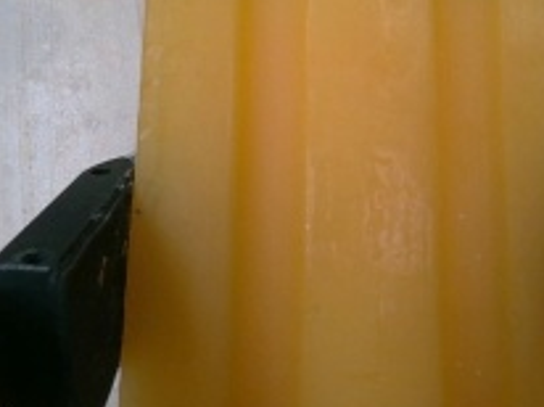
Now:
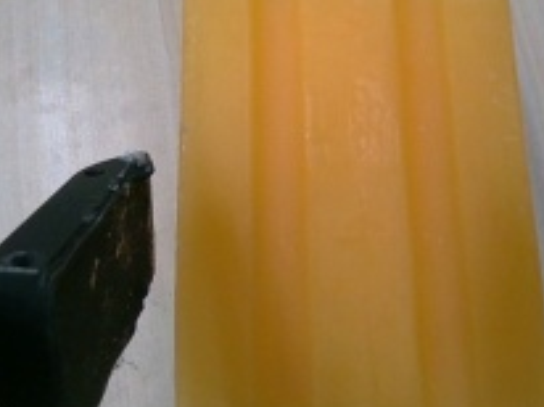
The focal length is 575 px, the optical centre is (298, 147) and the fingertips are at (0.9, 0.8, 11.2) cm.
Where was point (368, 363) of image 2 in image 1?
out of view
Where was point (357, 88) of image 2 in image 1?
[379, 159]
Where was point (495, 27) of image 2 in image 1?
out of view
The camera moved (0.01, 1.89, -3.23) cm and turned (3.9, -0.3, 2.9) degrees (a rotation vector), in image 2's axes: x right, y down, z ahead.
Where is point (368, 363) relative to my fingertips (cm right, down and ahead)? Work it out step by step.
In image 1: out of view, so can't triangulate
Depth ≈ 10.6 cm
Right of the camera = (x - centre x) · depth / focal length = (368 - 298) · 10.6 / 575 = 1.3 cm
Down from the camera = (y - centre y) · depth / focal length = (363 - 147) · 10.6 / 575 = 4.0 cm
Offset = (right, down, depth) - fingertips = (1.3, 4.0, 10.6) - (0.9, 0.8, 11.2) = (0.4, 3.2, -0.6) cm
Between the fingers? no
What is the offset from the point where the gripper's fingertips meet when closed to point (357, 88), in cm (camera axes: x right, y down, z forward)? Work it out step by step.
In image 1: (379, 159)
Lens distortion: small
Corrected for the turn = (379, 159) rotated by (-3.9, 0.3, -2.9) degrees = (384, 194)
Shift in y = 194 - 88 = 106 px
Pixels from centre = 194 - 147 = 47 px
Depth = (focal length · move down - pixels from centre · move ahead) / shift = (575 · 1.89 - 47 · (-3.23)) / 106 = (1086.75 - (-151.81)) / 106 = 1238.56 / 106 = 11.7 cm
Right of the camera = (x - centre x) · depth / focal length = (357 - 298) · 11.7 / 575 = 1.2 cm
Down from the camera = (y - centre y) · depth / focal length = (88 - 147) · 11.7 / 575 = -1.2 cm
Offset = (right, down, depth) - fingertips = (1.2, -1.2, 11.7) - (0.9, 0.8, 11.2) = (0.3, -2.0, 0.5) cm
Between the fingers? maybe
